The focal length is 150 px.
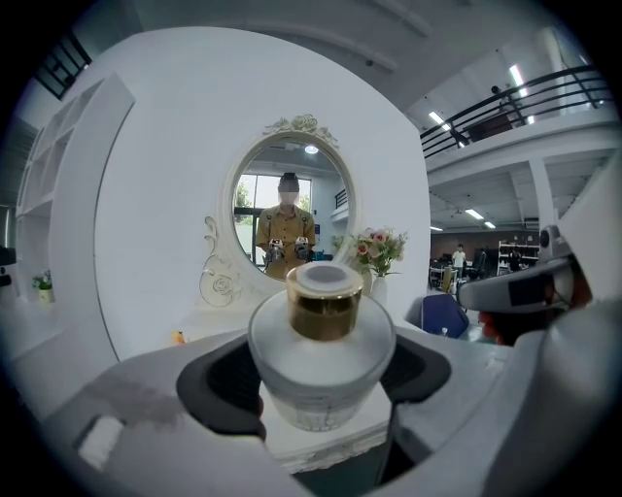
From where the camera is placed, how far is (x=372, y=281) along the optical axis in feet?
1.940

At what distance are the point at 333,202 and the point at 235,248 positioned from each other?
0.395m

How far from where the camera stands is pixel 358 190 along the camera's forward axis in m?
0.552

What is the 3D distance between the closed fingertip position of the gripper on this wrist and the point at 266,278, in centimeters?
41.2

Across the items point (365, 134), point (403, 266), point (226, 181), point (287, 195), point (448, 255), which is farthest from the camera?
point (448, 255)

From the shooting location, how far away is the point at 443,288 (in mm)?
3836

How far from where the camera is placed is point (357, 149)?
0.557 m

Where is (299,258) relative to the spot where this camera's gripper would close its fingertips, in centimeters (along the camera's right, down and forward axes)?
(-5.8, -2.2, 42.1)

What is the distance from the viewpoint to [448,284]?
12.082ft

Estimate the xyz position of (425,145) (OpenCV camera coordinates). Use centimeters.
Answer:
(229.9, -217.7, 220.5)

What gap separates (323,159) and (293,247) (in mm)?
372

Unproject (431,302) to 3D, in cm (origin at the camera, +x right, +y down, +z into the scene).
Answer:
(68.2, 30.5, 69.5)

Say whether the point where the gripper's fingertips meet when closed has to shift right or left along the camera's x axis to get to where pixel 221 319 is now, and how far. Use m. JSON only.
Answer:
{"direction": "left", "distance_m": 0.299}

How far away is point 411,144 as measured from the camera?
2.403 ft

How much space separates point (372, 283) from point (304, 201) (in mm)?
435

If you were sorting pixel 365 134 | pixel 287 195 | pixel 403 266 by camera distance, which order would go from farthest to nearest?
pixel 403 266 > pixel 365 134 > pixel 287 195

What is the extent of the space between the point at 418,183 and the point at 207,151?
1082mm

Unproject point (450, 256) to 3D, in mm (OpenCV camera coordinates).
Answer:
(5253, 253, 4441)

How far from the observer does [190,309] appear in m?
0.400

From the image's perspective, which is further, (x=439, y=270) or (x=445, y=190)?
(x=439, y=270)

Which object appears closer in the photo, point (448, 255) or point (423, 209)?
point (423, 209)

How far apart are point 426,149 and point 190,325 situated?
3989mm

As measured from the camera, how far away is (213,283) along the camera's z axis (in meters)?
0.423

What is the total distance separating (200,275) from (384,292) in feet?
2.135

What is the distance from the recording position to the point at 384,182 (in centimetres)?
62.1

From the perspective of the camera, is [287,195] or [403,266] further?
[403,266]

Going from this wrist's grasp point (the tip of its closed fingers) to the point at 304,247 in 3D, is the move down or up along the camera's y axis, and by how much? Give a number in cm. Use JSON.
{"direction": "up", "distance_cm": 6.5}
